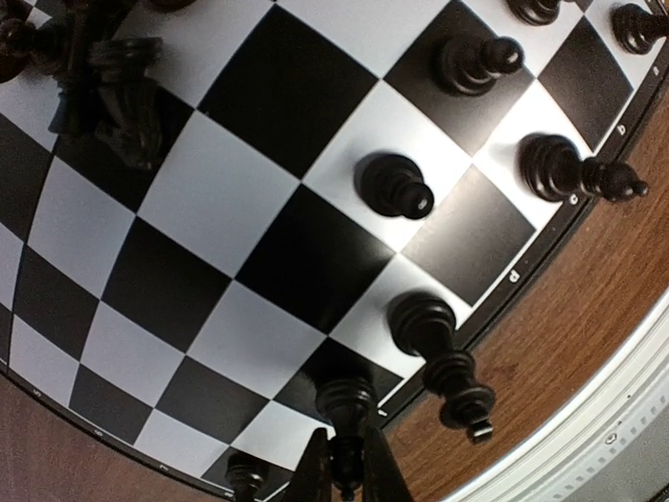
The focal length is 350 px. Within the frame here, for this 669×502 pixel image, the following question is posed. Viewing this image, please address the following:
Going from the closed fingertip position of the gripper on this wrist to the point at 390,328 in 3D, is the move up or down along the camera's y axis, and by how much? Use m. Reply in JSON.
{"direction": "up", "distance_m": 0.033}

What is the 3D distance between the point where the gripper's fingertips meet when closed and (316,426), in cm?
2.5

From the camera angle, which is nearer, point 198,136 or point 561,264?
point 198,136

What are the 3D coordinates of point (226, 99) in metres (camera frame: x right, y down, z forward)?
(-0.028, -0.038, 0.074)

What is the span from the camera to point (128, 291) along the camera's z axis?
8.9 cm

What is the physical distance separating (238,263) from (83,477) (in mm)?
194

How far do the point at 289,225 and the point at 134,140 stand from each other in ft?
0.143

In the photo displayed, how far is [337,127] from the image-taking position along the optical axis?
0.079 meters

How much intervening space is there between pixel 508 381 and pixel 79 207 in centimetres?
17.4

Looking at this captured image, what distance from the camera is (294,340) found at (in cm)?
10.0

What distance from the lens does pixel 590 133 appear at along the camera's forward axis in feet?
0.280

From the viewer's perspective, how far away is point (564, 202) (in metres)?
0.093

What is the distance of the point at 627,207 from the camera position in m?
0.115

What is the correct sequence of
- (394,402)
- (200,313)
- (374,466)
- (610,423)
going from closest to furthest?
(374,466), (200,313), (394,402), (610,423)

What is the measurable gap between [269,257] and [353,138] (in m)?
0.037

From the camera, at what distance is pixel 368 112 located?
3.09 inches

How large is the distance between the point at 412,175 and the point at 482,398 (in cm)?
5.1

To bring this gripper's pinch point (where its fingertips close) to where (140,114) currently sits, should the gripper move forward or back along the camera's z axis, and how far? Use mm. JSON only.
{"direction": "back", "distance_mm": 27}

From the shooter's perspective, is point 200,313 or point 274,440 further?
point 274,440

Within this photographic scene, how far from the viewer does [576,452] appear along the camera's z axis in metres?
0.178

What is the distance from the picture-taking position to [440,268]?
0.315 feet

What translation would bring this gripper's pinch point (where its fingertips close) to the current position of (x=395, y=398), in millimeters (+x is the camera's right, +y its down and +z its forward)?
(17, -6, 21)

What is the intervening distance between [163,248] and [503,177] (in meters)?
0.094

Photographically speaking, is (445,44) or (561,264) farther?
(561,264)

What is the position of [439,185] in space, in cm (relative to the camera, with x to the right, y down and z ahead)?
(2.5, -1.9, 8.7)

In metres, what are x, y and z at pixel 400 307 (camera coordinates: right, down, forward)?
(0.016, 0.013, 0.097)

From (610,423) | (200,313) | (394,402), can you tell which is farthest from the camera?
(610,423)
